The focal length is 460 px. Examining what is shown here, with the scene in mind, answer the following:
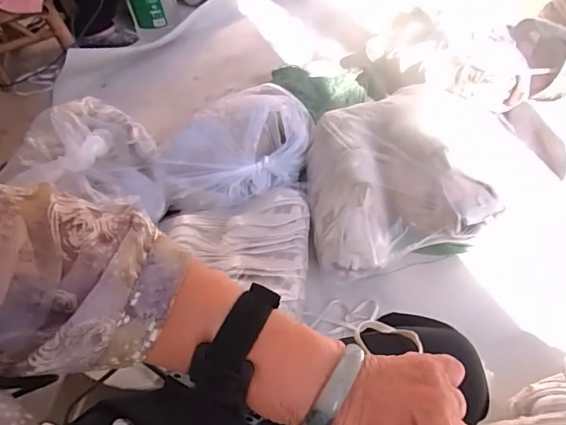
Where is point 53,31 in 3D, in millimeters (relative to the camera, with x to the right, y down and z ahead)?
(-732, -579, 1471)

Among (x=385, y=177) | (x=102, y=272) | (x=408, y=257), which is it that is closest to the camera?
(x=102, y=272)

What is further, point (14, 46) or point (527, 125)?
point (14, 46)

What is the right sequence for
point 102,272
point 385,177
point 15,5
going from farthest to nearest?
point 15,5 > point 385,177 > point 102,272

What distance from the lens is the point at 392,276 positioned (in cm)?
93.8

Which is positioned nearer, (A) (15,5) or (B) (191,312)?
(B) (191,312)

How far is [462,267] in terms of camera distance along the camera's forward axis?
929 mm

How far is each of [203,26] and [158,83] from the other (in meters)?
0.32

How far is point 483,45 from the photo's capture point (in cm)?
96.4

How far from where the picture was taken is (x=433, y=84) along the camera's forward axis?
100.6cm

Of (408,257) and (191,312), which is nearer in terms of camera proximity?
(191,312)

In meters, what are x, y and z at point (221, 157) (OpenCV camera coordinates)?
(-0.124, -0.111, 0.923)

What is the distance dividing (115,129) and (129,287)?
0.75 meters

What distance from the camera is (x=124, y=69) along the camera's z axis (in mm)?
1497

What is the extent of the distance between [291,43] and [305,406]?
145.4 centimetres

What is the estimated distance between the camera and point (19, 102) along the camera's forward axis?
1542mm

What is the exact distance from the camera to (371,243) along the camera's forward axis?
33.95 inches

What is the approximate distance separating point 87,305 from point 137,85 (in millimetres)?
1390

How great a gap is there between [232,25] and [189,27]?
0.16 meters

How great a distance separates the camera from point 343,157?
897 millimetres

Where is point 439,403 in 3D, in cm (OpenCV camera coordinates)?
(8.7, 10.7, 25.7)

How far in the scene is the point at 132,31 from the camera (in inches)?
64.33

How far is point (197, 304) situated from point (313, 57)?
133.8cm
